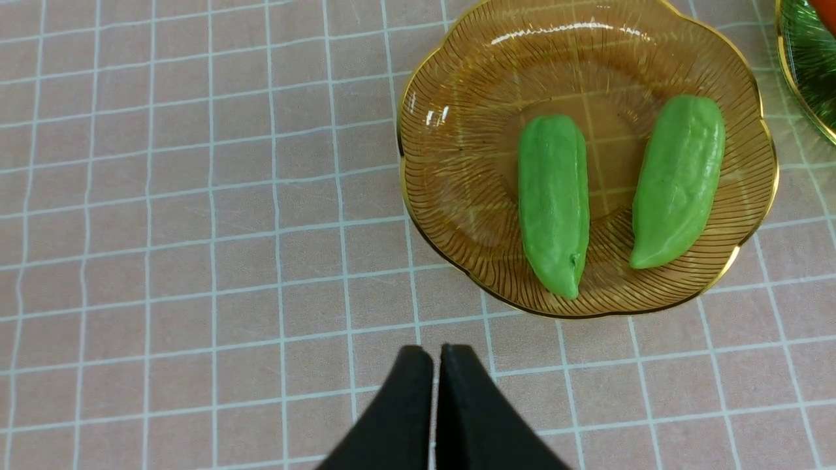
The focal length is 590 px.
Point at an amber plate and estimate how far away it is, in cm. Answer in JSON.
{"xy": [590, 61], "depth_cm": 44.0}
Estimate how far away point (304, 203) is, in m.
0.434
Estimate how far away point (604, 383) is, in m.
0.385
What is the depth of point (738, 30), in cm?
44.8
